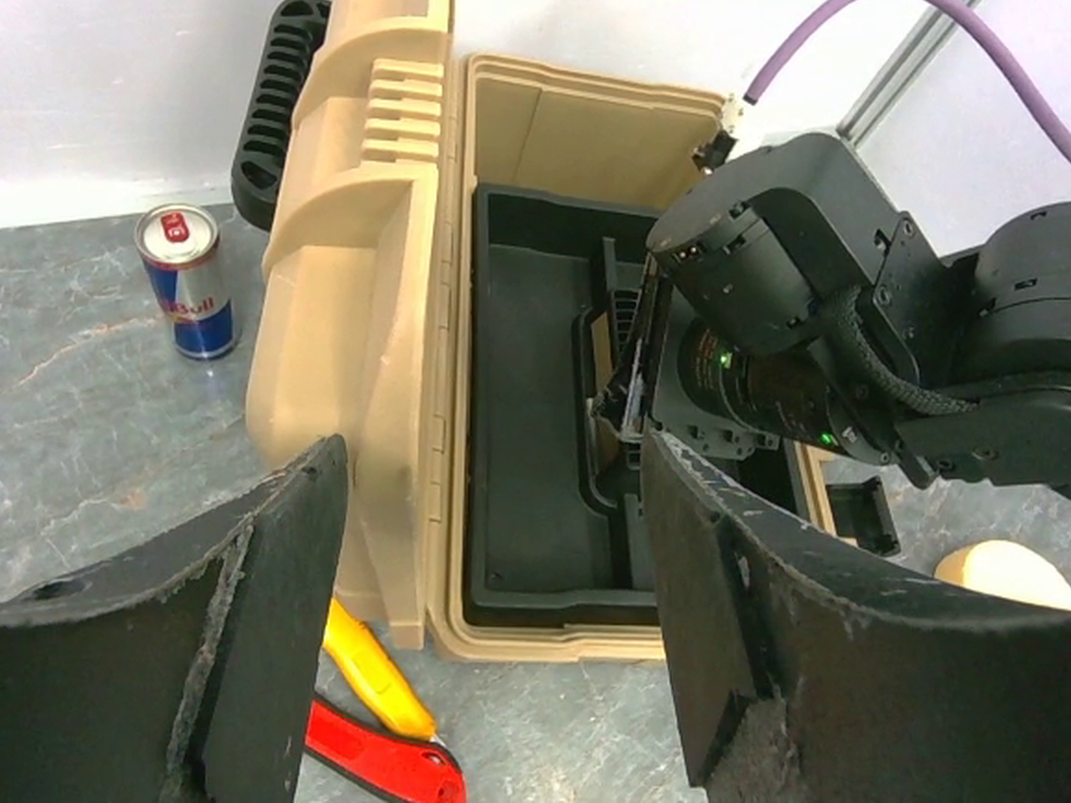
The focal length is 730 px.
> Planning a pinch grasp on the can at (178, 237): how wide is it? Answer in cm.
4.4 centimeters
